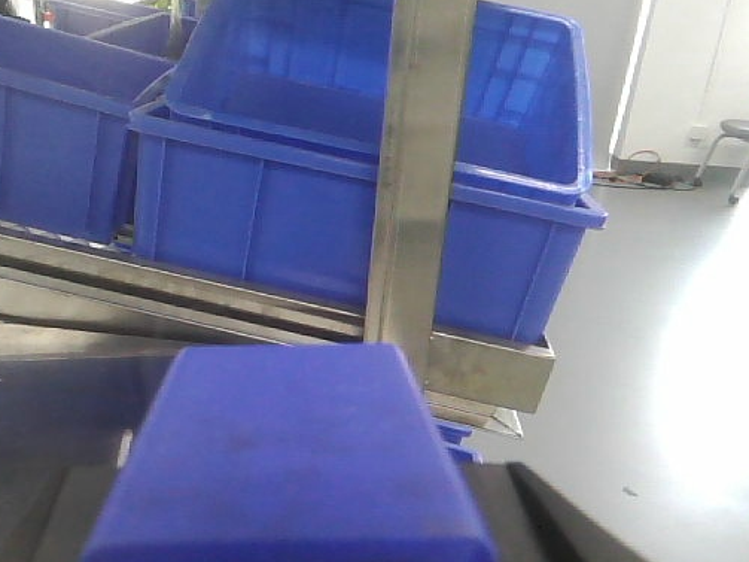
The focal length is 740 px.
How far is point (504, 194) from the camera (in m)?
0.698
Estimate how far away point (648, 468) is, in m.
1.771
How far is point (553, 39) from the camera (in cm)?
92.4
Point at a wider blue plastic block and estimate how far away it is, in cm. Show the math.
Position in the image: (289, 543)
Endpoints: (99, 520), (481, 520)
Size in pixels = 481 - 99 = 382 px
Physical size ≈ 4.0 cm
Depth = focal length · physical size / size in pixels = 740 · 4.0 / 382 = 7.7 cm
